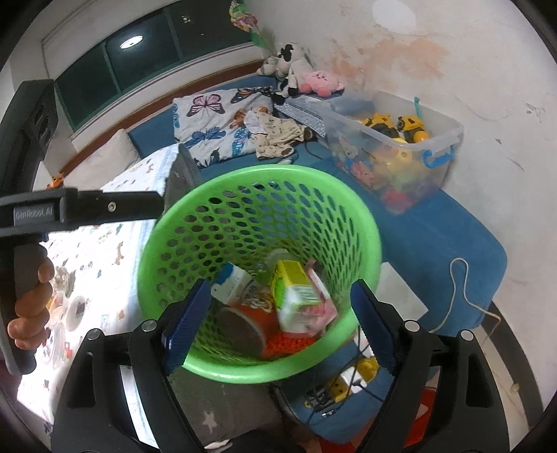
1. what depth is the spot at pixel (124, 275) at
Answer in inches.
The spot at pixel (124, 275) sits about 9.0 inches away.
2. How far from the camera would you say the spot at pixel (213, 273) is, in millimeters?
The camera is 344 millimeters from the spot at pixel (213, 273).
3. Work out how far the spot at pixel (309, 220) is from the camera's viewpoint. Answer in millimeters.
It's roughly 326 millimeters from the lens.
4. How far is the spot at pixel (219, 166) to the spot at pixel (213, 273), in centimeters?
Roughly 78.7 centimeters in a straight line.
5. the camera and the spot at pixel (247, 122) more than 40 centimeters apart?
yep
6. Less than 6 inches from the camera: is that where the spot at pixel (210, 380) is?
nope
